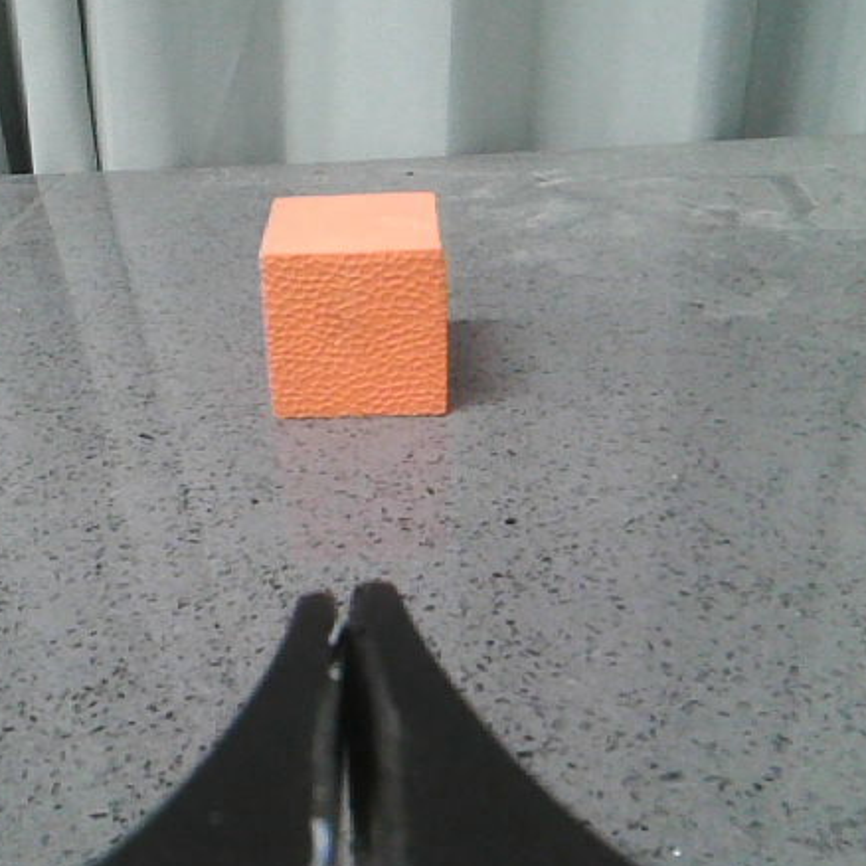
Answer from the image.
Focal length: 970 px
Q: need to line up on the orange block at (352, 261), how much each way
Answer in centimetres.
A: Left by 0.2 centimetres; up by 0.3 centimetres
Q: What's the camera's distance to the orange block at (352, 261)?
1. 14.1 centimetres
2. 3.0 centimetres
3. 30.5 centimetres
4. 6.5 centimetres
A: 3.
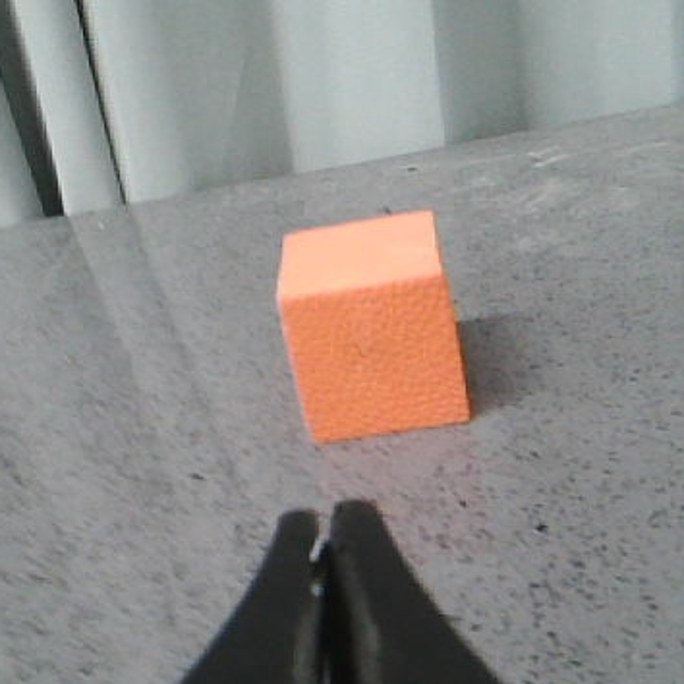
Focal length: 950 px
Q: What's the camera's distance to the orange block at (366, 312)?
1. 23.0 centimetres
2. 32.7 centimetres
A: 2.
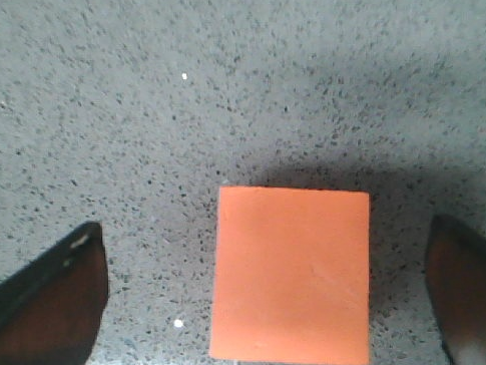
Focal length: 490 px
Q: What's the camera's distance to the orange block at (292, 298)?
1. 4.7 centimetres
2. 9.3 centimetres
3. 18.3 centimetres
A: 3.
